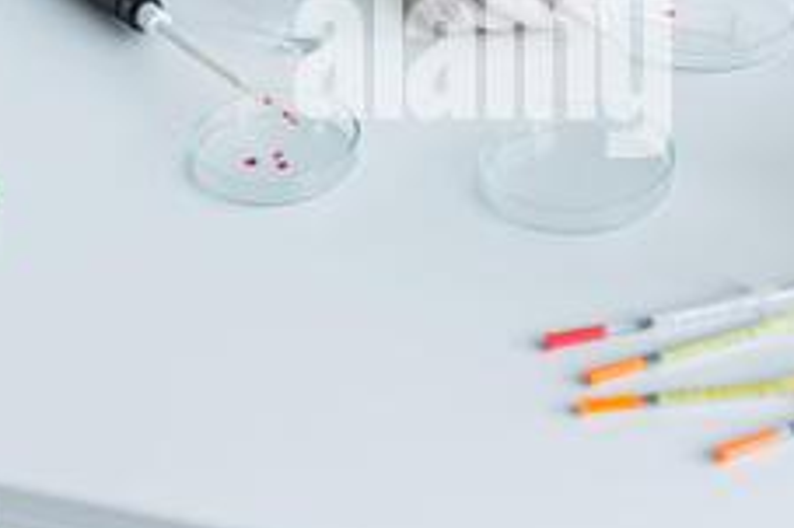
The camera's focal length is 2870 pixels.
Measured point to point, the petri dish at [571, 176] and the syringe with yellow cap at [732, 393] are 0.17 m apart.
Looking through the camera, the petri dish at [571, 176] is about 1.40 m away.
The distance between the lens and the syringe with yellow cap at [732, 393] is 1.27 m.
